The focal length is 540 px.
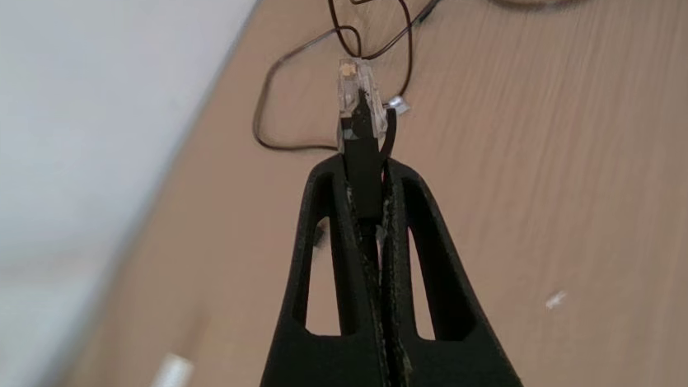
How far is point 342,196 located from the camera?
11.5 cm

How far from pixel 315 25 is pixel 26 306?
38.2 cm

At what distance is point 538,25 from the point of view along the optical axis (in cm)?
47.7

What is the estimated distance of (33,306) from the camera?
0.42 m

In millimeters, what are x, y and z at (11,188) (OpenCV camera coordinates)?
(-255, -4, 398)

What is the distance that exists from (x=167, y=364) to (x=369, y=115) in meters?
0.35

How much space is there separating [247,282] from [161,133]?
0.18 metres

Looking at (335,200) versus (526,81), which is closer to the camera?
(335,200)

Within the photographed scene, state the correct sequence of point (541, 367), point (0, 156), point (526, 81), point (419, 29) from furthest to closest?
point (419, 29) > point (526, 81) > point (0, 156) > point (541, 367)

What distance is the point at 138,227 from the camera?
50.8 cm

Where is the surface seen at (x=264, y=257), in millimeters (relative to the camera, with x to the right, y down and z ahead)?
(-67, 53, 446)

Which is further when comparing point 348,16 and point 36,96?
point 348,16

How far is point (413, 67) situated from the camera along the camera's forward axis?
49.8 cm

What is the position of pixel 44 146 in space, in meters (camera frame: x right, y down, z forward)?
(-0.240, -0.037, 0.418)

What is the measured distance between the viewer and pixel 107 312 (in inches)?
18.44

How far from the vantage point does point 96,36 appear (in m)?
0.45

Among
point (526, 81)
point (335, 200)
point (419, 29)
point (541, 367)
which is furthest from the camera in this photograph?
point (419, 29)

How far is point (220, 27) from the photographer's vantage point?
57.4cm

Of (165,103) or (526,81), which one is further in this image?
(165,103)

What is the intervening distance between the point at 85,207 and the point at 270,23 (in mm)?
282

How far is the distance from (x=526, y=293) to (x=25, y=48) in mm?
405

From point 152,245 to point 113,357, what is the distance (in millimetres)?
104

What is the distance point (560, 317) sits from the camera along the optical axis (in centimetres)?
35.2
